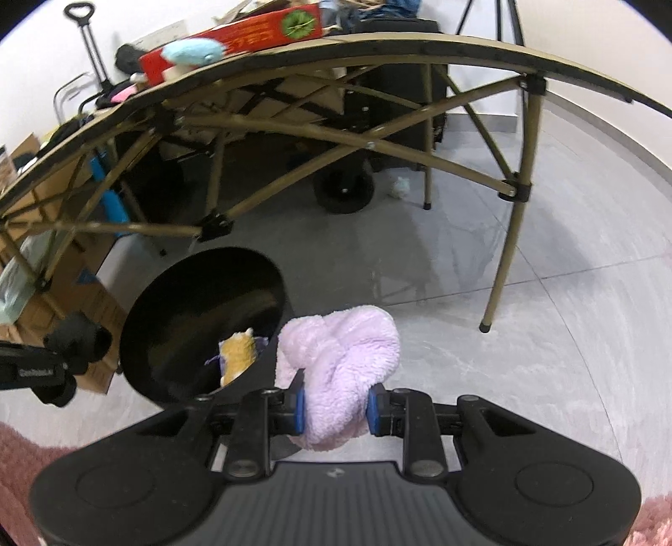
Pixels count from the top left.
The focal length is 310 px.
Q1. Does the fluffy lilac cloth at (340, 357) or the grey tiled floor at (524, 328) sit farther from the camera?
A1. grey tiled floor

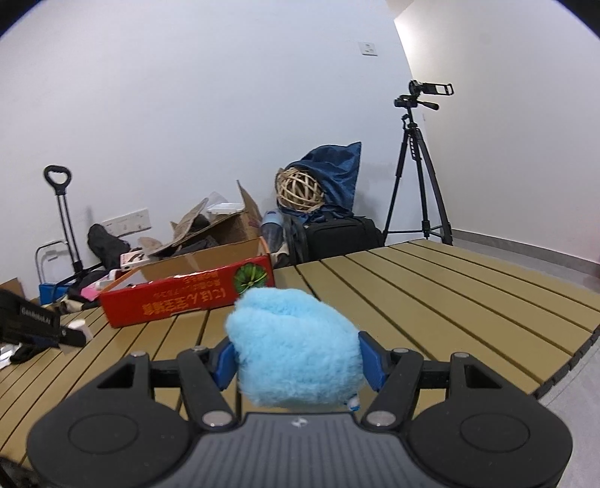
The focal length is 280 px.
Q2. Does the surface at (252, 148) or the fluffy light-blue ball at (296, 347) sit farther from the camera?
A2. surface at (252, 148)

